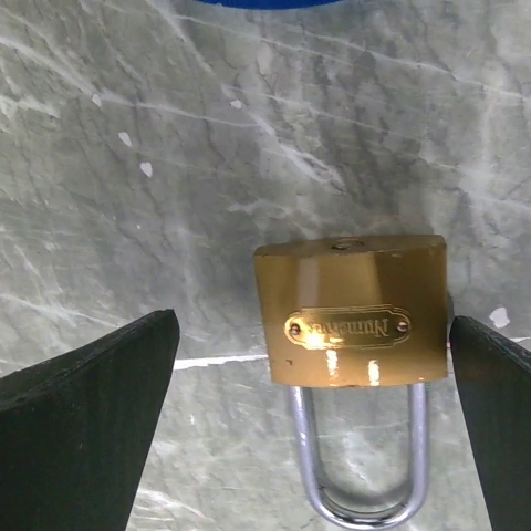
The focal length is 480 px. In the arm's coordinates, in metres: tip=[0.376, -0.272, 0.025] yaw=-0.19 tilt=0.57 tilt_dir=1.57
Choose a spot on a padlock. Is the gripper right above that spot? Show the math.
Padlock: pixel (352, 290)
Where the gripper would land: (313, 324)
Offset right in the image ≈ 0.012 m
Offset up in the image ≈ 0.017 m
Image right, in the arm's axes = (cos(yaw), sin(yaw)) = (cos(-0.19), sin(-0.19)) = (0.982, -0.189)
Image up, in the arm's axes = (-sin(yaw), cos(yaw)) = (0.189, 0.982)
Move = offset right × image right + offset up × image up = 0.012 × (0.982, -0.189) + 0.017 × (0.189, 0.982) = (0.015, 0.014) m
New position = tip + move = (0.376, -0.272) + (0.015, 0.014) = (0.391, -0.258) m
Length of the move = √(0.015² + 0.014²) = 0.021 m
Lined up (within 0.02 m)? 0.021 ≥ 0.02, so no
